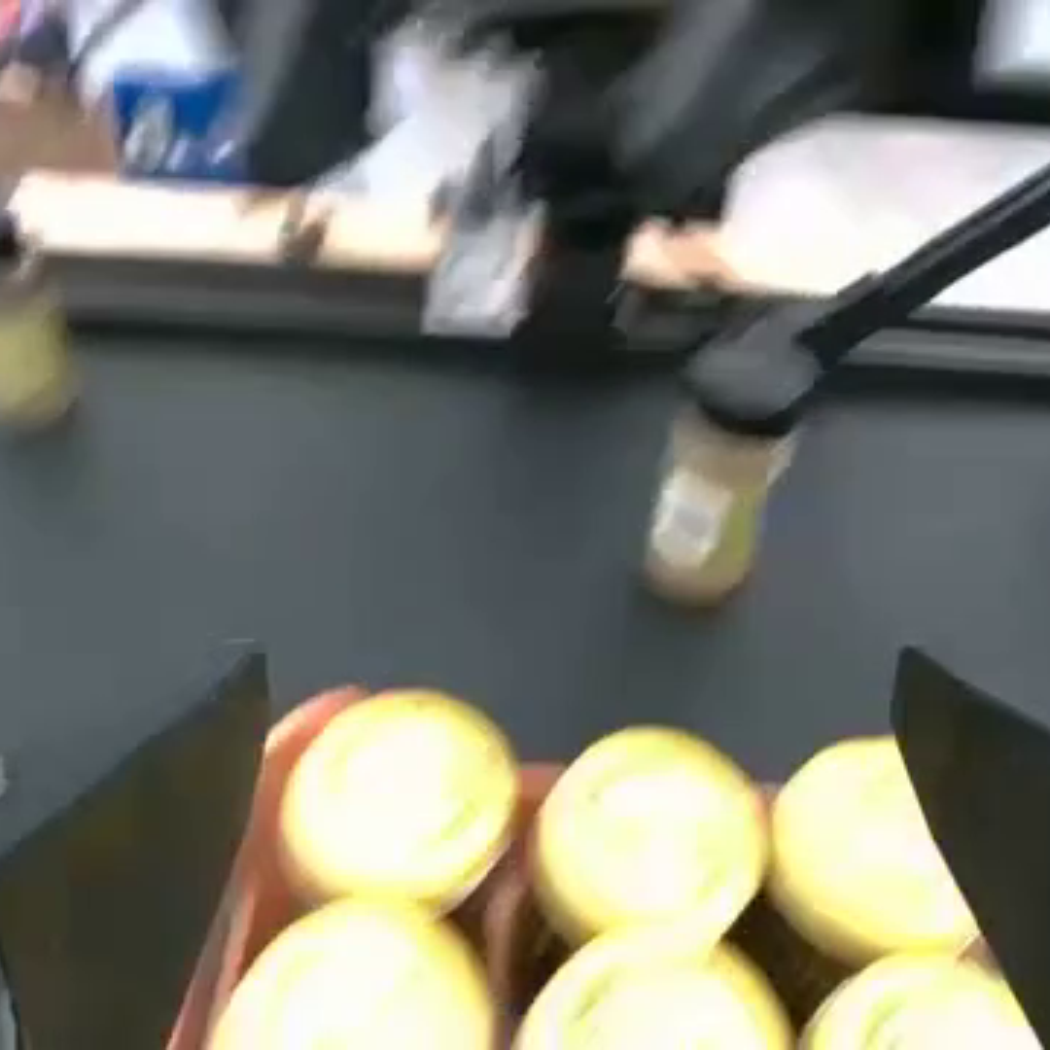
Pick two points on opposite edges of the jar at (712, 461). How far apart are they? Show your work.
Actual size ≈ 4.3 cm
Endpoints: (668, 447), (774, 481)
Apparent size = √((774 − 668)² + (481 − 447)²) = 111 px
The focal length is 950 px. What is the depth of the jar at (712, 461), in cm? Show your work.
Distance from the camera = focal length × actual size / apparent size = 950 × 4.3 / 111 = 36.8 cm
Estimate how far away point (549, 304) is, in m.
0.52
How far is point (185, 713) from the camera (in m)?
0.09
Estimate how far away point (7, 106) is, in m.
1.91
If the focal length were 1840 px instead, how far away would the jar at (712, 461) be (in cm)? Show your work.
Distance from the camera = focal length × actual size / apparent size = 1840 × 4.3 / 111 = 71.3 cm
